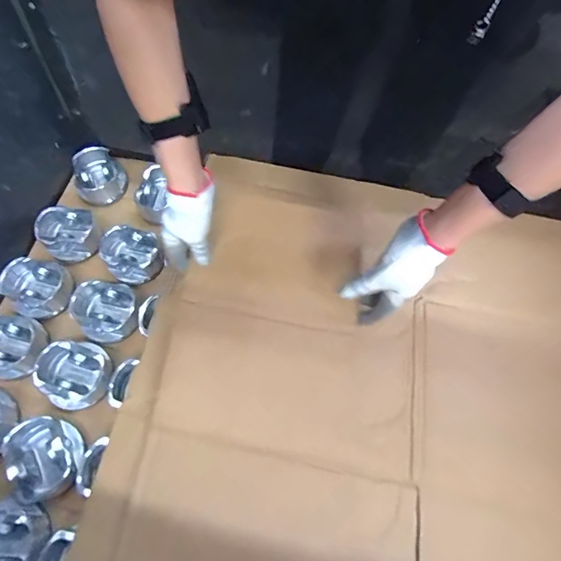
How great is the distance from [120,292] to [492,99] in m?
0.630

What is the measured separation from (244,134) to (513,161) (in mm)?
451

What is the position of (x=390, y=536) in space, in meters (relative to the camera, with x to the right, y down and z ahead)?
(0.123, 0.293, 0.494)

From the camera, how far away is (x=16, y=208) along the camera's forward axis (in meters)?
0.579

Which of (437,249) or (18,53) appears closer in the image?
(437,249)

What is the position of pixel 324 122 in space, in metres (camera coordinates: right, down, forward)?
(0.072, -0.272, 0.660)

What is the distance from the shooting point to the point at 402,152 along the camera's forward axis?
2.199ft

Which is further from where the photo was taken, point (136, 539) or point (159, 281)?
point (159, 281)

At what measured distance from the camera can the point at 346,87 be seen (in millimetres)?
622

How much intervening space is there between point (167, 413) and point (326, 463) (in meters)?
0.206

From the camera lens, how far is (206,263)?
53.4 cm

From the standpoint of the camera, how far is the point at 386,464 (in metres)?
0.520

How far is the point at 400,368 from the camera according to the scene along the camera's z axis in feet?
1.836

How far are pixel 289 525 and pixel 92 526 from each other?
22.5cm

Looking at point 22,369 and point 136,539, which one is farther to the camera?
point 22,369

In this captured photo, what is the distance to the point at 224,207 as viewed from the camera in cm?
57.5

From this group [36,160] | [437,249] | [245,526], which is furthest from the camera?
[36,160]

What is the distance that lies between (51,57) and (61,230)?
0.922 feet

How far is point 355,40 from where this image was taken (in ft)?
1.960

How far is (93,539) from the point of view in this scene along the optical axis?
44.1cm

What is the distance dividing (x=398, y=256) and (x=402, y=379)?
198mm

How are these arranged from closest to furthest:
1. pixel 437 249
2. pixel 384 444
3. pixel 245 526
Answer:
pixel 437 249, pixel 245 526, pixel 384 444

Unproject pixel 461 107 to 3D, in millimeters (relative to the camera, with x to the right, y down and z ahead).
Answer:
(275, -268, 612)
